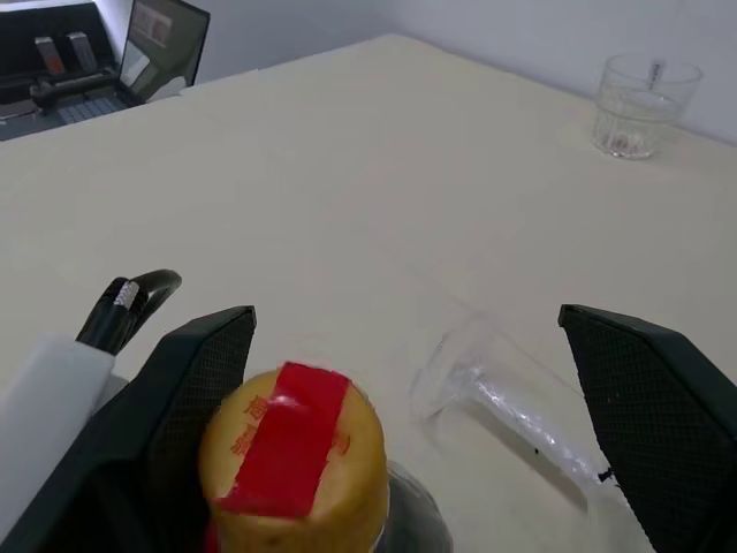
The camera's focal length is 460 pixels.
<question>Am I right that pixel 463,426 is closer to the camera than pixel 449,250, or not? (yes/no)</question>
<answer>Yes.</answer>
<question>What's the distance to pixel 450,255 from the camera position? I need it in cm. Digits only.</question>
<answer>35.3</answer>
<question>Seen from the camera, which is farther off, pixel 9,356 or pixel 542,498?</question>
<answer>pixel 9,356</answer>
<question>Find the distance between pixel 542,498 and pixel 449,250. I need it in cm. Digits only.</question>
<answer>19.0</answer>
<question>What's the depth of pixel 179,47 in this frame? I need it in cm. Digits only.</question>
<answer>82.2</answer>
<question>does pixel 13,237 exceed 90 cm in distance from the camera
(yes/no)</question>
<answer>No.</answer>
